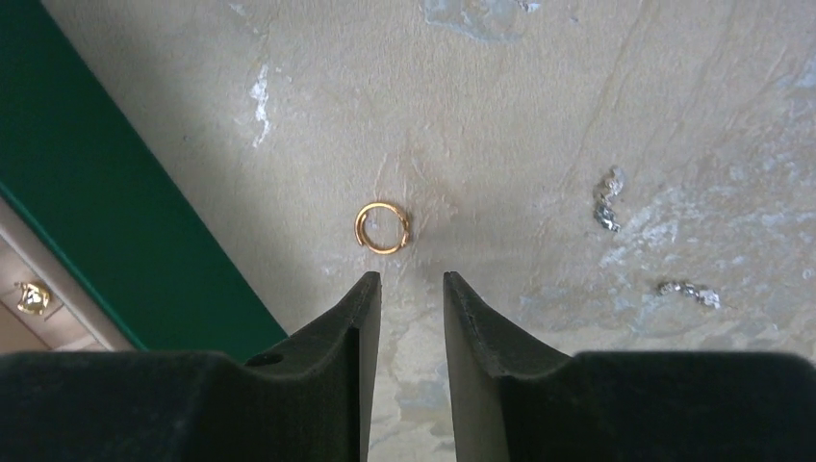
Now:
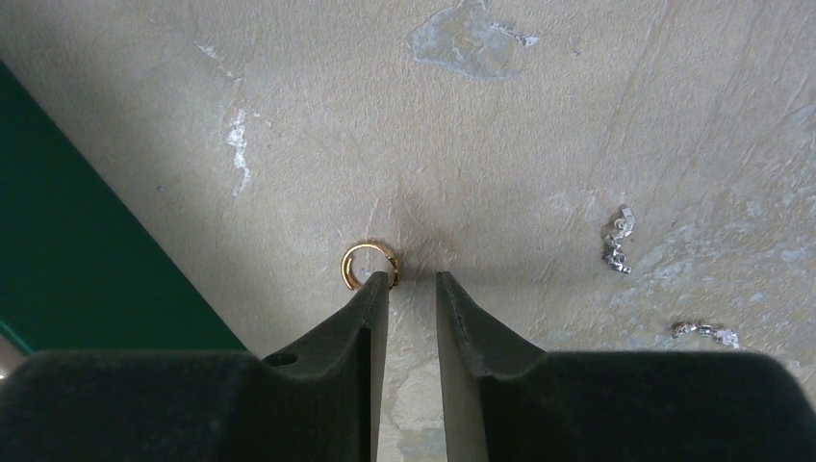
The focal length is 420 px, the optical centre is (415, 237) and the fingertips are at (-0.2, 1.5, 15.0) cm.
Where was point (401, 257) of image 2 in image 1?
[406, 211]
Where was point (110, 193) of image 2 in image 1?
[139, 141]
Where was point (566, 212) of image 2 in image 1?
[561, 171]
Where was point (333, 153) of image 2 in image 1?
[347, 108]
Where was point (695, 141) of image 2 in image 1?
[682, 106]
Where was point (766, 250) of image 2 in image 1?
[747, 214]
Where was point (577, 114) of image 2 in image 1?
[574, 77]
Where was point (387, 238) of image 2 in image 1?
[393, 191]
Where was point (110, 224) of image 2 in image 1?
[139, 168]
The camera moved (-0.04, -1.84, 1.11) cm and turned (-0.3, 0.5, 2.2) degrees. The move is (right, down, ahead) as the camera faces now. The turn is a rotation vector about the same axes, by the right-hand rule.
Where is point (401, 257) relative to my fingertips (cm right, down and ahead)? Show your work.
Same point in image 1: (406, 211)
Lens distortion: small
Without the rotation = (406, 211) rotated by (0.3, -0.5, -2.2) degrees = (401, 209)
Disparity in y = 209 - 257 = -48 px
Pixels from centre = 209 - 237 = -28 px
Depth = (focal length * move down - pixels from centre * move ahead) / disparity = (420 * (-1.84) - (-28) * 1.11) / (-48) = (-772.8 - (-31.08)) / (-48) = -741.72 / (-48) = 15.5 cm
Right of the camera = (x - centre x) * depth / focal length = (401 - 415) * 15.5 / 420 = -0.5 cm
Down from the camera = (y - centre y) * depth / focal length = (257 - 237) * 15.5 / 420 = 0.7 cm
Offset = (right, down, depth) - fingertips = (-0.5, 0.7, 15.5) - (-0.2, 1.5, 15.0) = (-0.3, -0.8, 0.5) cm
Between the fingers? maybe
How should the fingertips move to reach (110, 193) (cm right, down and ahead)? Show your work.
Same point in image 1: (139, 141)
Lens distortion: small
Without the rotation = (139, 141) rotated by (0.3, -0.5, -2.2) degrees = (130, 149)
Disparity in y = 149 - 193 = -44 px
Pixels from centre = 149 - 237 = -88 px
Depth = (focal length * move down - pixels from centre * move ahead) / disparity = (420 * (-1.84) - (-88) * 1.11) / (-44) = (-772.8 - (-97.68)) / (-44) = -675.12 / (-44) = 15.3 cm
Right of the camera: about -11.3 cm
Down from the camera: about -1.6 cm
Offset = (right, down, depth) - fingertips = (-11.3, -1.6, 15.3) - (-0.2, 1.5, 15.0) = (-11.1, -3.1, 0.3) cm
Between the fingers? no
